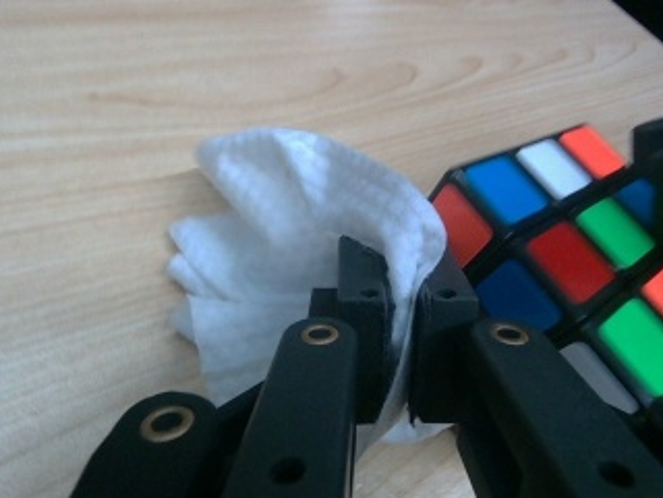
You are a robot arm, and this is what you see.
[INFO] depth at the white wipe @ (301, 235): 98 millimeters.
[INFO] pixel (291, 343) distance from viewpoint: 67 millimeters.
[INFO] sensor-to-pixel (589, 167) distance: 103 millimeters.
